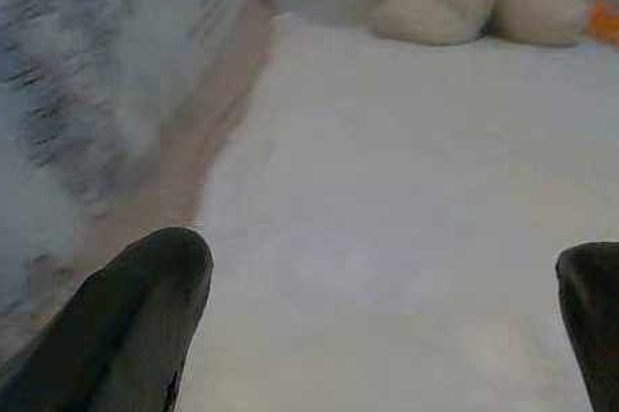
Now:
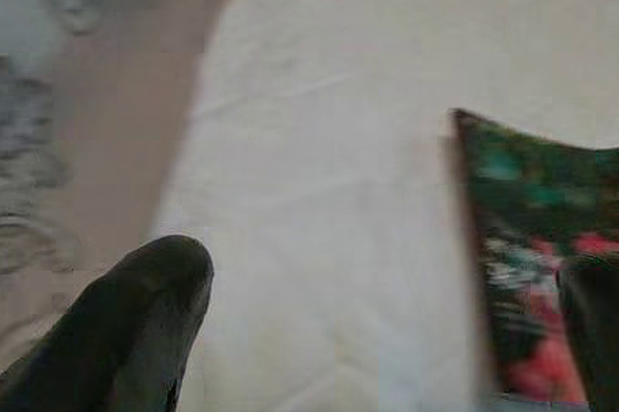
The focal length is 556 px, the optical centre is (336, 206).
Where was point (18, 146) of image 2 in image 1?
hidden
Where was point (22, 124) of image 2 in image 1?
[57, 298]
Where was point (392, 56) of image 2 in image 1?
[354, 200]
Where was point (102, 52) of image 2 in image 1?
[113, 229]
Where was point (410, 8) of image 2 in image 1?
[365, 156]
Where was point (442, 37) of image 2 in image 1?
[395, 178]
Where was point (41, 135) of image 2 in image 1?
hidden
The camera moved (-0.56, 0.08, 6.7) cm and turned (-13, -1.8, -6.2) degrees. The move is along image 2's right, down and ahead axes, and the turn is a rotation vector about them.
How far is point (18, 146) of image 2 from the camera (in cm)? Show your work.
In image 1: hidden, so can't triangulate
Estimated depth ≈ 24.0 cm
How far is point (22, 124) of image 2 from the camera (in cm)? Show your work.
In image 1: (57, 298)
Lens distortion: small
Corrected for the turn = (57, 298) rotated by (13, 1.8, 6.2) degrees = (79, 142)
Disparity in x = 79 − 22 = 57 px
Pixels from centre = 79 − 336 = -257 px
Depth = (focal length × move right − pixels from centre × move ahead) / disparity = (556 × (-0.56) − (-257) × 6.7) / 57 = (-311.36 − (-1721.9)) / 57 = 1410.54 / 57 = 24.7 cm
